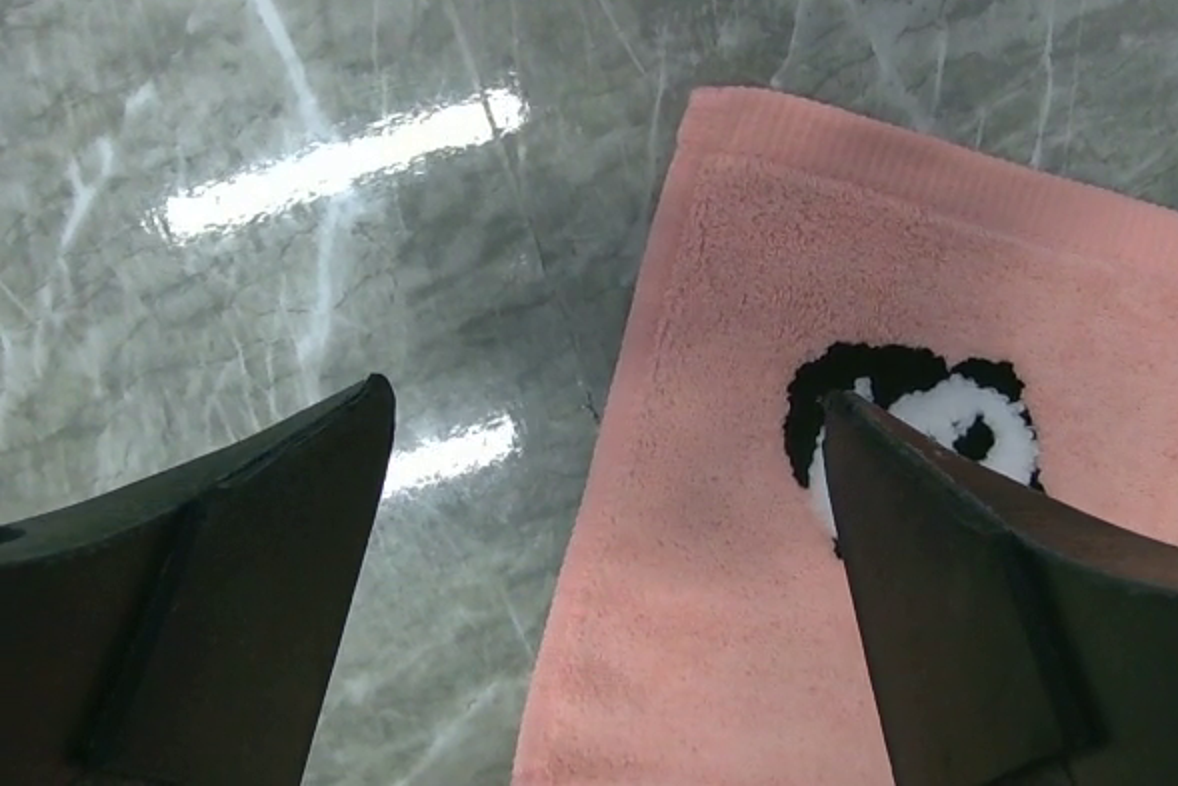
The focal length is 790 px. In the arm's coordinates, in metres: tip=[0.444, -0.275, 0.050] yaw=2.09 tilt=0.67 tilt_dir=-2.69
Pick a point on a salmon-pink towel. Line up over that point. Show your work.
Salmon-pink towel: pixel (701, 665)
Spot straight below the gripper: (604, 358)
Error right in the image ≈ 0.025 m
Error up in the image ≈ -0.081 m
Image right, in the arm's axes = (cos(yaw), sin(yaw)) = (cos(2.09), sin(2.09)) = (-0.496, 0.868)
Image up, in the arm's axes = (-sin(yaw), cos(yaw)) = (-0.868, -0.496)
Move = error right × image right + error up × image up = 0.025 × (-0.496, 0.868) + (-0.081) × (-0.868, -0.496) = (0.058, 0.062) m
Target = tip + move = (0.444, -0.275) + (0.058, 0.062) = (0.502, -0.213) m
Length of the move = √(0.058² + 0.062²) = 0.085 m
Lined up already (within 0.02 m)? 0.085 ≥ 0.02, so no
